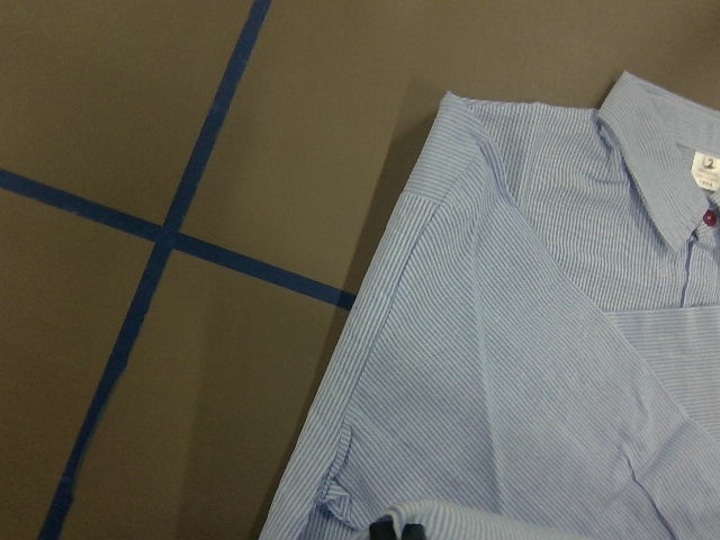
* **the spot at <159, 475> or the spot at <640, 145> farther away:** spot at <640, 145>
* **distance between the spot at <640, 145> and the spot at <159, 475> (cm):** 37
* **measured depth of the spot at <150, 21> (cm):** 31
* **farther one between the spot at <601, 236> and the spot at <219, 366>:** spot at <601, 236>
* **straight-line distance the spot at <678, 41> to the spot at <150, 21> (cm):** 37
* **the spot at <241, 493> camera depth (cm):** 29
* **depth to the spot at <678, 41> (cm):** 39
